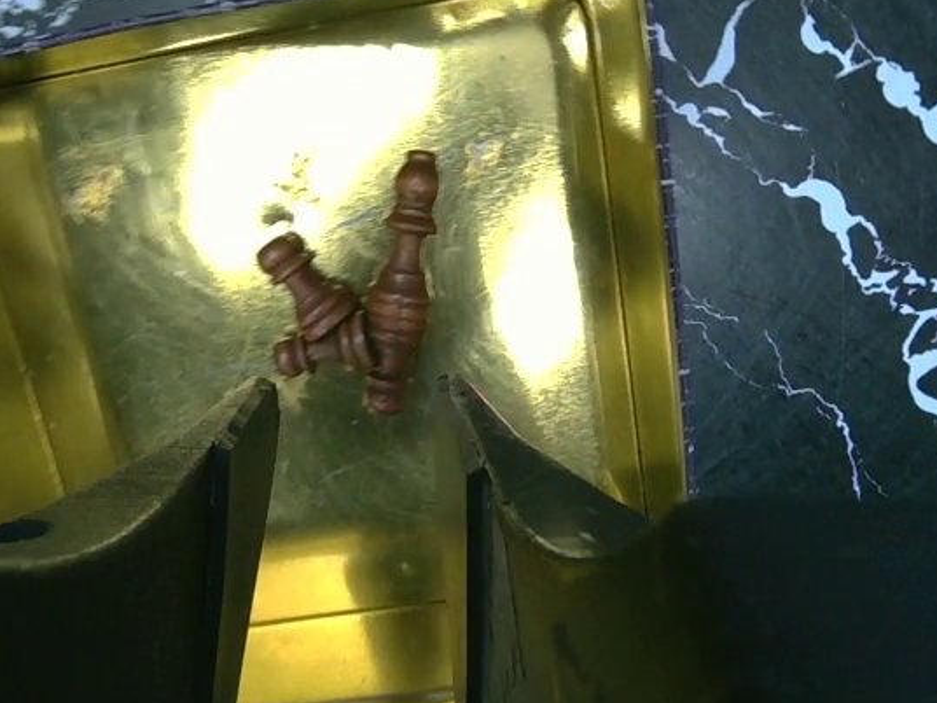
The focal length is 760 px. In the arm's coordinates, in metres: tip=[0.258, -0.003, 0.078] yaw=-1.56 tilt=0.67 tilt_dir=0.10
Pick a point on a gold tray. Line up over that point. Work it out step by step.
Gold tray: pixel (77, 172)
Going straight down, the gripper lands at: (370, 337)
Error right in the picture: about -0.081 m
Error up in the picture: about 0.041 m
Picture right, in the arm's axes = (cos(yaw), sin(yaw)) = (cos(-1.56), sin(-1.56)) = (0.011, -1.000)
Picture up, in the arm's axes = (-sin(yaw), cos(yaw)) = (1.000, 0.011)
Move = error right * picture right + error up * picture up = -0.081 * (0.011, -1.000) + 0.041 * (1.000, 0.011) = (0.040, 0.081) m
New position = tip + move = (0.258, -0.003) + (0.040, 0.081) = (0.298, 0.078) m
Length of the move = sqrt(0.040^2 + 0.081^2) = 0.090 m
Lined up before the move (within 0.02 m)? 0.090 >= 0.02, so no
